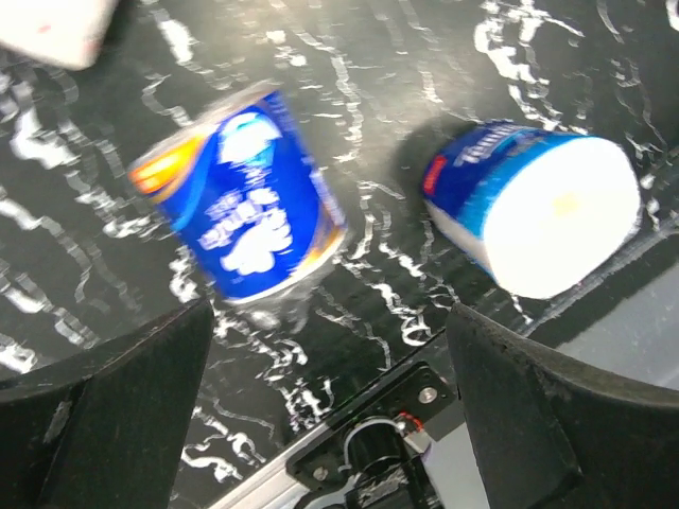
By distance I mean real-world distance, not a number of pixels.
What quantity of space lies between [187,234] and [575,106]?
1.109 ft

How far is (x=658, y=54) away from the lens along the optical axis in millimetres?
352

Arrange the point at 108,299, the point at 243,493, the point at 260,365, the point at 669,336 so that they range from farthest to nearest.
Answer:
1. the point at 669,336
2. the point at 243,493
3. the point at 260,365
4. the point at 108,299

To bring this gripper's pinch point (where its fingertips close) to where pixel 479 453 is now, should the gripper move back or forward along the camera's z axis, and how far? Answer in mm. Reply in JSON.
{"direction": "back", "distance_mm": 34}

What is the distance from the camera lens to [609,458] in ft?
0.198

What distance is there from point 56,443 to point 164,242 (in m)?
0.286

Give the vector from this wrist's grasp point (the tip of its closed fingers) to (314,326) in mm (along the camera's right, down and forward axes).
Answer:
(-15, 46, 244)

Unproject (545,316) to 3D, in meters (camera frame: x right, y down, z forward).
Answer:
(0.230, 0.063, 0.444)

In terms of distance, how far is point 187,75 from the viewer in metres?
0.293

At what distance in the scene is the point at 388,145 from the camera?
33.9 centimetres

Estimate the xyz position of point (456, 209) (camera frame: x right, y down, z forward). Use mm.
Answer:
(91, -35, 302)

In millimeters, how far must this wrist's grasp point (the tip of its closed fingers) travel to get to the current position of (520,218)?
170

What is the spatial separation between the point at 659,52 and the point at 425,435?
437mm

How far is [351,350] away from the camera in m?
0.413

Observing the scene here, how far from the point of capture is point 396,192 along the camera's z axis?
35.7 centimetres

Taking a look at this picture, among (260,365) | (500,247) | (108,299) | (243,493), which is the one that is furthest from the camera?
(243,493)

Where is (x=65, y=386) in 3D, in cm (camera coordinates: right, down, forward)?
(-4.6, 2.2, 7.1)

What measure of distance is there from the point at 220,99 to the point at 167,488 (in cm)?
26.4

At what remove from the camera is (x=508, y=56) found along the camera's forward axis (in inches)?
12.97

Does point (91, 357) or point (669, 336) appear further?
point (669, 336)

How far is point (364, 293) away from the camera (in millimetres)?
390

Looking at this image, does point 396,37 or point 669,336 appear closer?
point 396,37

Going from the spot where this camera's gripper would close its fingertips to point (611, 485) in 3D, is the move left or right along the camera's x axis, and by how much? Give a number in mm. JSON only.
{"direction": "right", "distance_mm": 45}

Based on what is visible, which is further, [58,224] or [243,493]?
[243,493]

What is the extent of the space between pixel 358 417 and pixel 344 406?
1.8cm

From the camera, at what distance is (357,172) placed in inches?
13.51

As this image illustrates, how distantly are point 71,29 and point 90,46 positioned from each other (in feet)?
0.079
